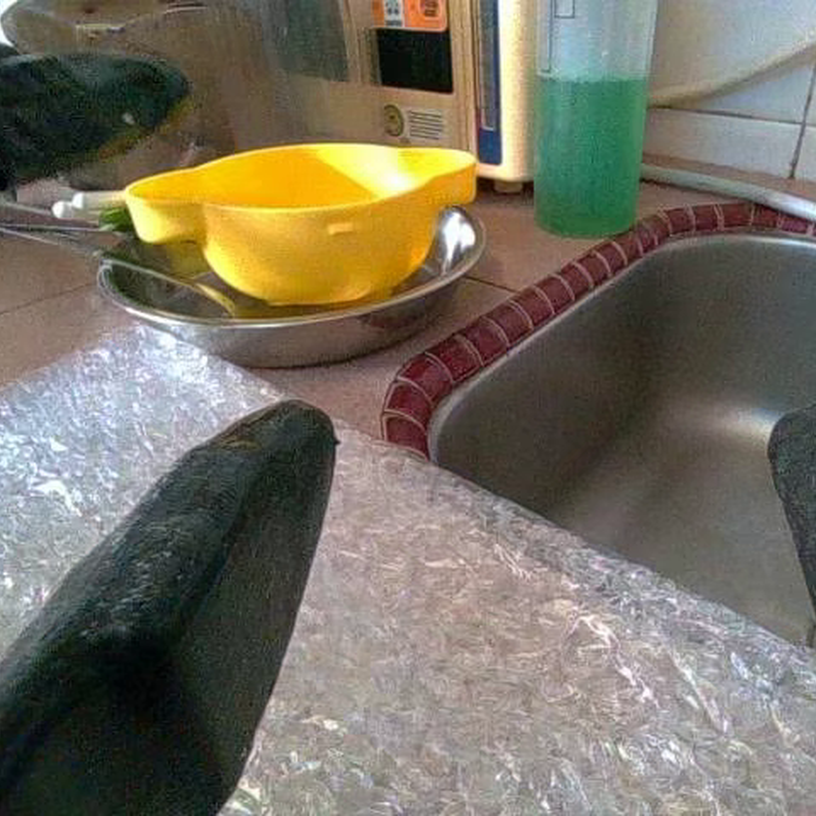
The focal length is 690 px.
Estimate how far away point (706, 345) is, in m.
0.446
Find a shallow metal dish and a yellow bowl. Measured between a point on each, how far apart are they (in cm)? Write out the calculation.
Shallow metal dish: pixel (305, 335), depth ≈ 25.4 cm
Yellow bowl: pixel (300, 221), depth ≈ 25.6 cm
Difference across the image ≈ 4.3 cm
Depth difference = 25.6 - 25.4 = 0.2 cm
Total distance = √(difference across the image² + depth difference²) = √(4.3² + 0.2²) = 4.3 cm
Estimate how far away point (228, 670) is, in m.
0.066
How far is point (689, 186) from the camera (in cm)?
45.7
